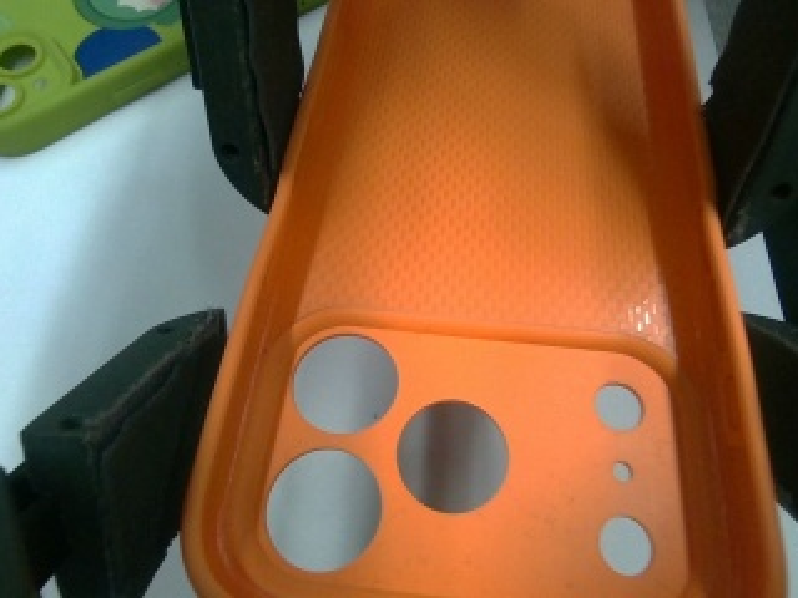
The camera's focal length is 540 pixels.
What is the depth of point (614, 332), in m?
0.09
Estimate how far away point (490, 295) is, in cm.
9.2
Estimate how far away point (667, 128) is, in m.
0.10
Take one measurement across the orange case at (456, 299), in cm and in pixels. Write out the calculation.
Actual size ≈ 6.7 cm
Edges: (243, 299), (734, 299)
Size in pixels = 734 - 243 = 491 px
